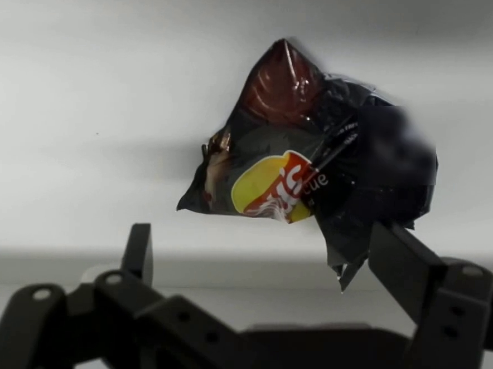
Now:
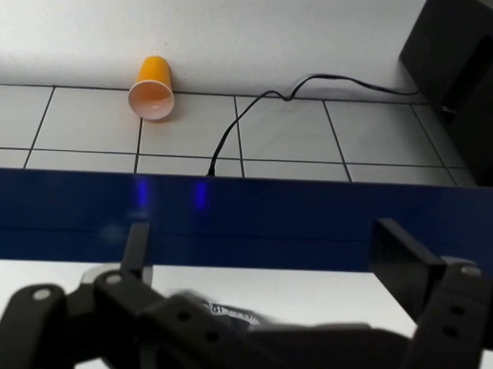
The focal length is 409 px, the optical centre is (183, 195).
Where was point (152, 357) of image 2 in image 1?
on the gripper
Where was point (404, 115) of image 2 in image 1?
out of view
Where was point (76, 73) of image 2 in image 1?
out of view
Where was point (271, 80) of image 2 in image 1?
out of view
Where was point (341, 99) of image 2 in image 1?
out of view
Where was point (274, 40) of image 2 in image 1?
out of view
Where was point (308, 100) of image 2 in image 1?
out of view
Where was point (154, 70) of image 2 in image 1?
out of view
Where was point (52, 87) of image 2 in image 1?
out of view
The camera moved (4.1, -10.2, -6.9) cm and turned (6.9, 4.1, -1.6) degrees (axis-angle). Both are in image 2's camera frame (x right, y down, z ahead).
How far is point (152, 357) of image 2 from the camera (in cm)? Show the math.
Same point in image 1: it moves with the camera, so can't triangulate
Depth by eye ≈ 9.7 cm
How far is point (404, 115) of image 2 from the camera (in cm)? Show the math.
Same point in image 1: out of view, so can't triangulate
Depth by eye ≈ 86.2 cm
